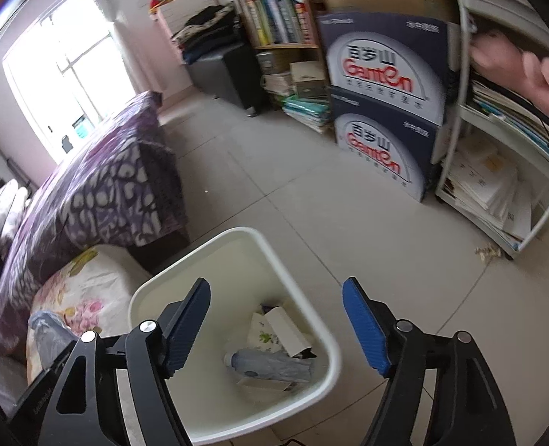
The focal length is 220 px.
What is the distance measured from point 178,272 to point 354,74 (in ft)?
1.938

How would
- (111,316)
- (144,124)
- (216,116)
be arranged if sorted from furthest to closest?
1. (216,116)
2. (144,124)
3. (111,316)

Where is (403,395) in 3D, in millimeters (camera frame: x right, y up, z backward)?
(35, -47, -40)

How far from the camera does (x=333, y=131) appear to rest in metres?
0.814

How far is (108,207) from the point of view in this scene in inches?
16.04

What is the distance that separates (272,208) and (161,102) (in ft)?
4.941

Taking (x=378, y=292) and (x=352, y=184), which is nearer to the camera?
(x=378, y=292)

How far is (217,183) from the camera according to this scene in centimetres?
80.7

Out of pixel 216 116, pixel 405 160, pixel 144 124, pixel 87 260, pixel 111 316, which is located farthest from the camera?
pixel 216 116

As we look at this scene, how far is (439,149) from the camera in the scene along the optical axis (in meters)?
0.390

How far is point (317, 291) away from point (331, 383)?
0.326 m

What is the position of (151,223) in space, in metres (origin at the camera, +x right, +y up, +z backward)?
(-0.277, 0.001, -0.453)

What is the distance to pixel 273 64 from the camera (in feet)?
2.572

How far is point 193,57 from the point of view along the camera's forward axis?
3.874 ft

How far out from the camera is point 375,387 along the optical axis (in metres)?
0.311

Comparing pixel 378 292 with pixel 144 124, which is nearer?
pixel 378 292

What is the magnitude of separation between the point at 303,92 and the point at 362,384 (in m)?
0.836

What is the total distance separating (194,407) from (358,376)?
0.985 feet

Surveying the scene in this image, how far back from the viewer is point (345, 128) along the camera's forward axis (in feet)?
2.087

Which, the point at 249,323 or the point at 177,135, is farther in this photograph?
the point at 177,135

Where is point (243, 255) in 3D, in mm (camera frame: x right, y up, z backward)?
(-42, -43, -301)

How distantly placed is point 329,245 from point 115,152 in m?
0.576

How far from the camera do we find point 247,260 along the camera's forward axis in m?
0.308
